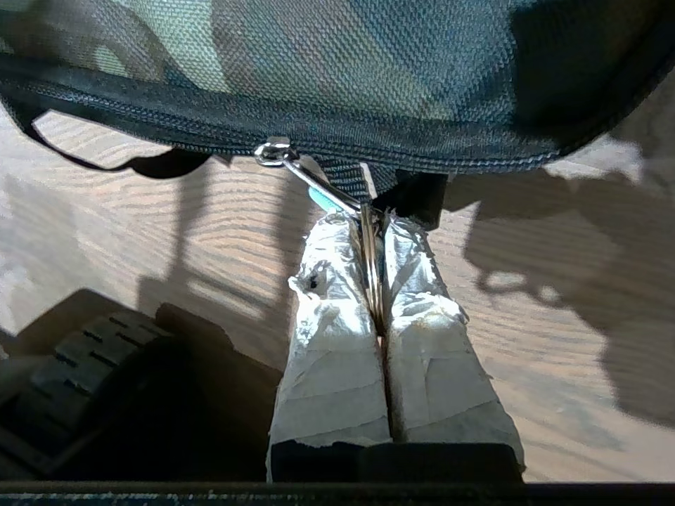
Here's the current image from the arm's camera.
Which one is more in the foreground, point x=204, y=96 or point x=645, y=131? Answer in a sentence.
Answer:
Weighing point x=204, y=96 against point x=645, y=131 for camera distance, the nearer is point x=204, y=96.
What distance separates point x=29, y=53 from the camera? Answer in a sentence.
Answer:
From where the picture was taken, point x=29, y=53 is about 12.8 cm away.
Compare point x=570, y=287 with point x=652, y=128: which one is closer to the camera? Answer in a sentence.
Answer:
Between point x=570, y=287 and point x=652, y=128, the one closer to the camera is point x=652, y=128.
